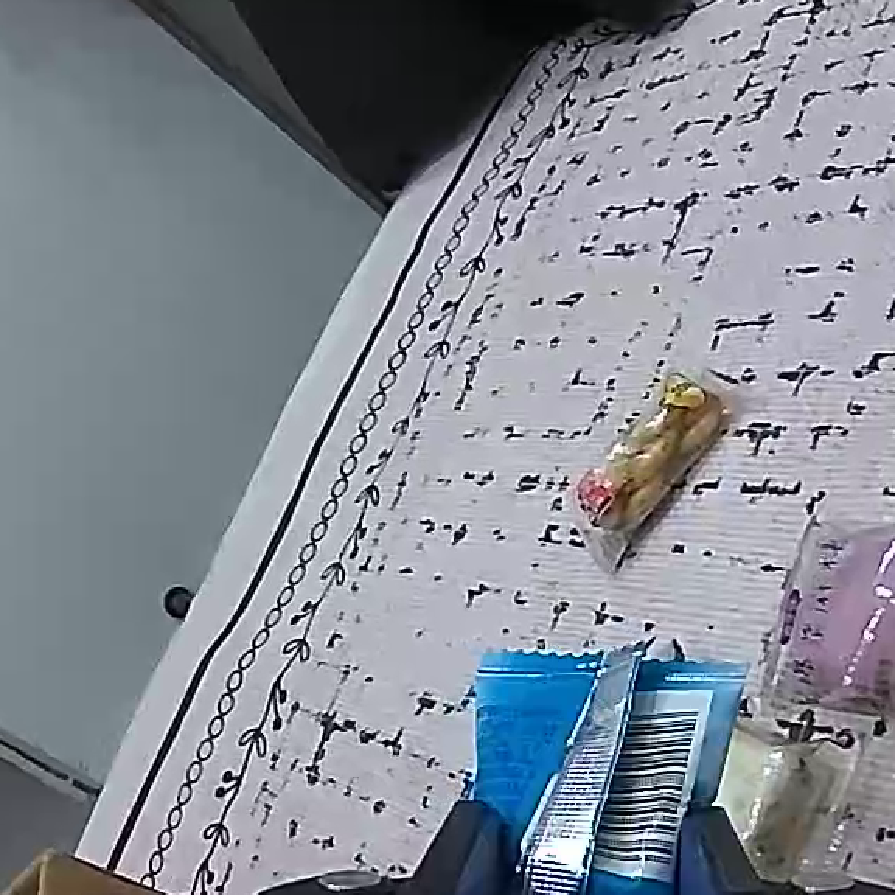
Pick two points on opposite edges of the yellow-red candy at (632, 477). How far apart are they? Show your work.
True span ≈ 5.1 cm
Edge pixels: (590, 532), (704, 387)
Span in the image = sqrt((704 - 590)^2 + (532 - 387)^2) = 184 px
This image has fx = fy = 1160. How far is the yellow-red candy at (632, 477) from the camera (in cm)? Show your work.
Distance from the camera = focal length * true span / span in the image = 1160 * 5.1 / 184 = 32.2 cm
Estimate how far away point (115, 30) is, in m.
1.333
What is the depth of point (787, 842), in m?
0.232
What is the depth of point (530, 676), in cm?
16.3
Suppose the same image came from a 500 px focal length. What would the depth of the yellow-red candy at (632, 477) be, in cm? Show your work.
Distance from the camera = focal length * true span / span in the image = 500 * 5.1 / 184 = 13.9 cm
